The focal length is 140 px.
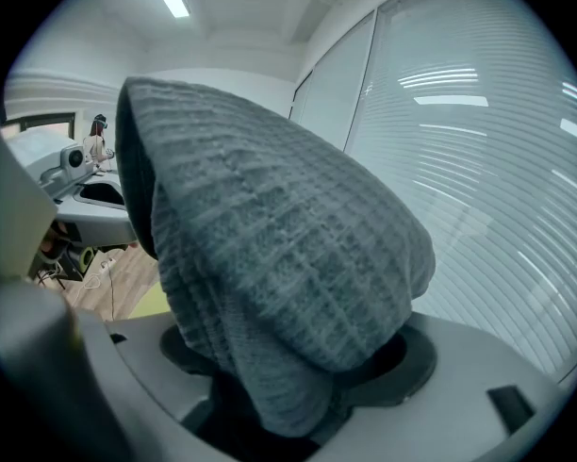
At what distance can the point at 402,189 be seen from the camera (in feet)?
1.280

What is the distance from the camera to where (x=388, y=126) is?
0.413m

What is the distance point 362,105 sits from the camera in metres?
0.528

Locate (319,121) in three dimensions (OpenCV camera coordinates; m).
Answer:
(0.245, -0.896, 0.978)

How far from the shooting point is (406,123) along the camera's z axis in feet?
1.105

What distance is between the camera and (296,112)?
1703 millimetres

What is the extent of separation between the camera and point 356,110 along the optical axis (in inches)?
22.18

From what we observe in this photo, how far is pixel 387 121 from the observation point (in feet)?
1.351

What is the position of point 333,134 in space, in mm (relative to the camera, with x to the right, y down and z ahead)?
(279, -609, 773)

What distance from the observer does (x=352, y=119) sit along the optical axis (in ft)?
1.947

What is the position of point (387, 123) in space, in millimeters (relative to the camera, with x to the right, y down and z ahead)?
(393, -431, 414)

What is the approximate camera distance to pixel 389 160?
430 mm
